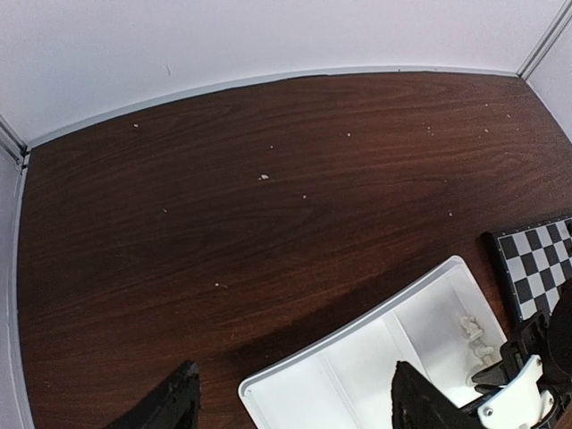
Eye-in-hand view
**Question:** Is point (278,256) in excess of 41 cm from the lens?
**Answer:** Nope

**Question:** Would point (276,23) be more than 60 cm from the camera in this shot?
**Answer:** Nope

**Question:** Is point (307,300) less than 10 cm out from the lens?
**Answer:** Nope

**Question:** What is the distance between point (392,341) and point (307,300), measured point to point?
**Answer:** 10.3 cm

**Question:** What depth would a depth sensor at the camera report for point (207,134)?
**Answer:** 38.5 cm

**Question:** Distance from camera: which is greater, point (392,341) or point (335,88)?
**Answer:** Point (335,88)

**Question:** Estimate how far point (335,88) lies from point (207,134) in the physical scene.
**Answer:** 21.6 cm

